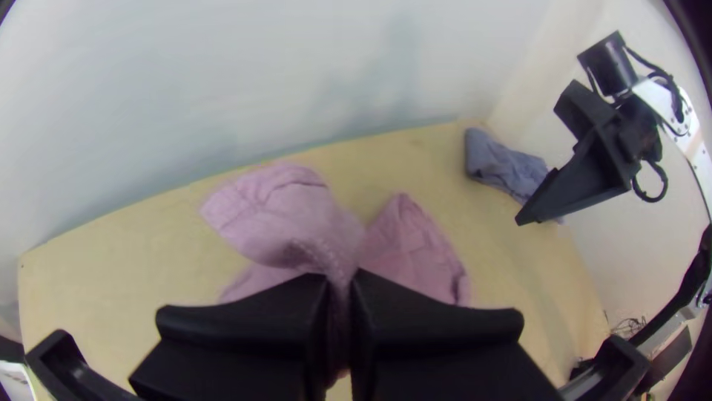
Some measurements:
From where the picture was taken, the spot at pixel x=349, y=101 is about 44.0 centimetres away.
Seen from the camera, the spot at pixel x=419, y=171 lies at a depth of 45.2 centimetres.
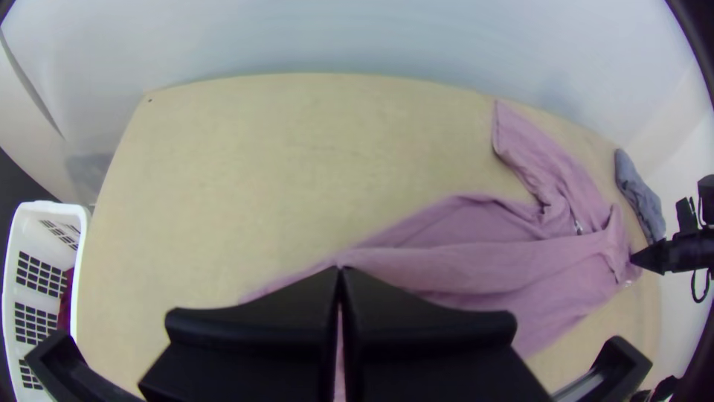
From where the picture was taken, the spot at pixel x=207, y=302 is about 20.4 centimetres away.
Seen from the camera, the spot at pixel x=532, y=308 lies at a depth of 21.2 centimetres.
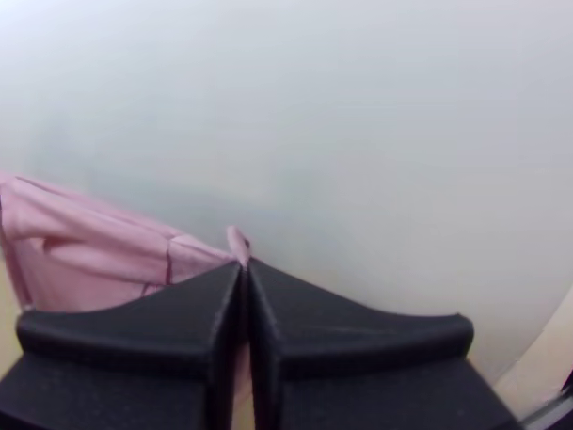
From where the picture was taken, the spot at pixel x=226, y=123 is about 45.7 centimetres away.
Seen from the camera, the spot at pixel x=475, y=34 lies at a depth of 34.4 centimetres.
